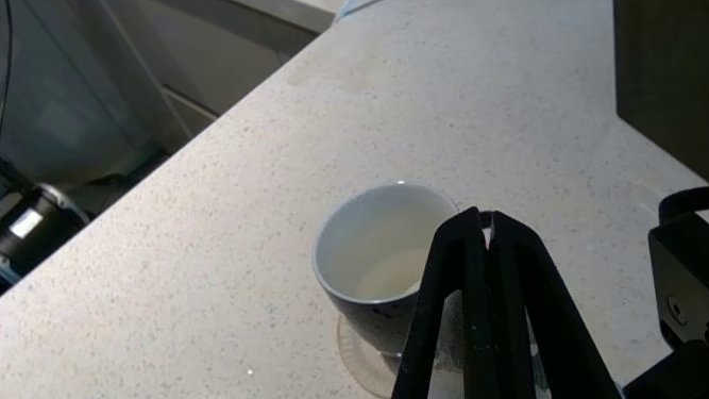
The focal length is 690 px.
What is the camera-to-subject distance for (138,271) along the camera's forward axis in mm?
588

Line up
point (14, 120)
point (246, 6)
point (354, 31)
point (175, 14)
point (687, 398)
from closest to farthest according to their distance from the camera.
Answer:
point (687, 398), point (354, 31), point (246, 6), point (175, 14), point (14, 120)

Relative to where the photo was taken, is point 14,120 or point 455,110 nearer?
point 455,110

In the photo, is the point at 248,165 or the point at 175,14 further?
the point at 175,14

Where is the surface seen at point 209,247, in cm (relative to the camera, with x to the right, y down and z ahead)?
(-11.7, 4.0, 58.4)

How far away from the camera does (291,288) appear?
1.741 feet

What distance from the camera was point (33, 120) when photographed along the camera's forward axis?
64.54 inches

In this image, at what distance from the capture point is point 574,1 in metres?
0.662

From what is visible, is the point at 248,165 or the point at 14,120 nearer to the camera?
the point at 248,165

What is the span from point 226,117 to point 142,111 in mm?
1110

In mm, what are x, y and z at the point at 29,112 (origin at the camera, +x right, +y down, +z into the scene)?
(-704, -185, 1620)

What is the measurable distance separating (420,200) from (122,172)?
1.553m

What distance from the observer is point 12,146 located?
1.603m

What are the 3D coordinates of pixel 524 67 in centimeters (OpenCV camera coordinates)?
(15.3, -11.7, 61.9)

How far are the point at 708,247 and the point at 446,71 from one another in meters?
0.484

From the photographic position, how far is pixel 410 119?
61.7 centimetres

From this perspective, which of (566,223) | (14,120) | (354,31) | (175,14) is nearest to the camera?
(566,223)

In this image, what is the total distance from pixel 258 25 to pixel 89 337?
19.22 inches

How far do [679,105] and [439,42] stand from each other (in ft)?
0.898

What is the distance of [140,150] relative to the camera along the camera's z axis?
188.1 cm

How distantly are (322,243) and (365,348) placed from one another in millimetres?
95

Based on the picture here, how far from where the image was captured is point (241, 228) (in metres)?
0.589

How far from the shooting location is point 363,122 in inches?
24.95
